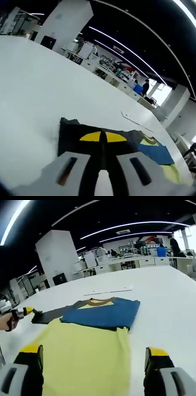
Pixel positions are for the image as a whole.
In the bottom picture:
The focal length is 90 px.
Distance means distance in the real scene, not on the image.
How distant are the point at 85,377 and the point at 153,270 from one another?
0.88m

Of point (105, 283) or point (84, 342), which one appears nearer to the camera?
point (84, 342)

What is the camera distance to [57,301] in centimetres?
64.2

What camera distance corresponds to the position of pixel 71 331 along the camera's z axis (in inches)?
11.08

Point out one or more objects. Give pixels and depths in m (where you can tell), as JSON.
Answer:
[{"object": "thin white strip", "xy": [108, 290], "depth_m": 0.537}, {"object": "white table", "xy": [177, 300]}, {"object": "white pillar", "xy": [54, 256], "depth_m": 2.605}]

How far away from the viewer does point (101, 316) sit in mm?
312

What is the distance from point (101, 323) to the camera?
0.897 feet

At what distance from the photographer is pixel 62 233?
262.2 cm

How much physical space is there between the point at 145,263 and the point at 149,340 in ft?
7.30

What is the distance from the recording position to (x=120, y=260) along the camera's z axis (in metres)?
2.54

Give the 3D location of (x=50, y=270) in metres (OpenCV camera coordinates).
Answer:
(-1.616, -0.989, 2.843)

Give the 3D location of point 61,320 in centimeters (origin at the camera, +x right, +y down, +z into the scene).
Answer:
(-14.7, 9.1, 35.4)

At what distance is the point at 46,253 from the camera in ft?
8.56

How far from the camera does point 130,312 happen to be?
0.28 m

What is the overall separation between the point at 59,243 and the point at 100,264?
162.1cm

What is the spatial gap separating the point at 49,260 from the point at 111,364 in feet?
10.97

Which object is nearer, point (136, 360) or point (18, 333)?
point (136, 360)

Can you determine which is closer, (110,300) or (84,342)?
(84,342)
